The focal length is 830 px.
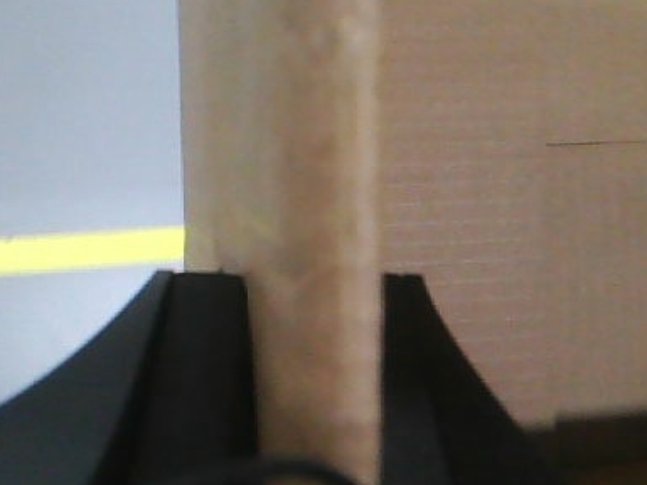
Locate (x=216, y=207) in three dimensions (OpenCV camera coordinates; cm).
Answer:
(-1.7, -0.5, 13.1)

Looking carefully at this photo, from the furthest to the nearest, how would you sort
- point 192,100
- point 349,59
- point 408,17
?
point 408,17, point 192,100, point 349,59

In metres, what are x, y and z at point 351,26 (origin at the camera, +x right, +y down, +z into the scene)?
(0.002, -0.018, 0.068)

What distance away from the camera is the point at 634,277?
0.347 m

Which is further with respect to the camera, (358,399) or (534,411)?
(534,411)

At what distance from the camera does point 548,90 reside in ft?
1.093

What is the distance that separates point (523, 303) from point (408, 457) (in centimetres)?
26.8

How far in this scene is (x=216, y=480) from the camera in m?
0.072

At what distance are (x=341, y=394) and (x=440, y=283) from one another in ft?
0.838

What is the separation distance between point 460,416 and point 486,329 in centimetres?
25.3

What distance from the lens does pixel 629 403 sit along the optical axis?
34.9cm

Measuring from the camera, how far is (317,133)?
72mm

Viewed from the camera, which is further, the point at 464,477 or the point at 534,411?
the point at 534,411

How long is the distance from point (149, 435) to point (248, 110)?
0.038 m

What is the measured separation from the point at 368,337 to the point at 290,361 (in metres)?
0.011

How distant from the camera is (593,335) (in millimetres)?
343

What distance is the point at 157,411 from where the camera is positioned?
82 mm

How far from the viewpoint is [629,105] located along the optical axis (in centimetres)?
34.4

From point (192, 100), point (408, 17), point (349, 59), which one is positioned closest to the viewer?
point (349, 59)

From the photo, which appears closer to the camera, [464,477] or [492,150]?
[464,477]

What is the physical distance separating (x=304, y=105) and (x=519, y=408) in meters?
0.284

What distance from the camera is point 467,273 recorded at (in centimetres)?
32.9

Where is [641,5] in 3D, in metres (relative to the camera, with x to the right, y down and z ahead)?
(0.130, -0.098, 0.342)
